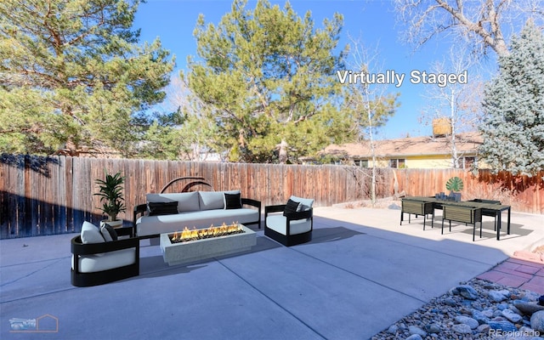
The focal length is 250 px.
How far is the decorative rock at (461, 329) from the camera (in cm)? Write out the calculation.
Opposite edges: (452, 328), (471, 328)
True size ≈ 16.9 cm
Size in pixels = 471 - 452 = 19 px
Distance from the camera = focal length * true size / size in pixels = 250 * 16.9 / 19 = 222.4 cm
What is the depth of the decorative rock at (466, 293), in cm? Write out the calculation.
Opposite edges: (454, 287), (478, 297)
True size ≈ 28.4 cm
Size in pixels = sqrt((478 - 454)^2 + (297 - 287)^2) = 26 px
Distance from the camera = focal length * true size / size in pixels = 250 * 28.4 / 26 = 273.1 cm
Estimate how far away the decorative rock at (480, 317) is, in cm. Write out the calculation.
Opposite edges: (472, 310), (487, 322)
True size ≈ 18.7 cm
Size in pixels = sqrt((487 - 472)^2 + (322 - 310)^2) = 19 px
Distance from the camera = focal length * true size / size in pixels = 250 * 18.7 / 19 = 246.1 cm
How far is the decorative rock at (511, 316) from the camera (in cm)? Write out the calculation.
Opposite edges: (501, 310), (520, 320)
True size ≈ 20.3 cm
Size in pixels = sqrt((520 - 501)^2 + (320 - 310)^2) = 21 px
Distance from the camera = focal length * true size / size in pixels = 250 * 20.3 / 21 = 241.7 cm
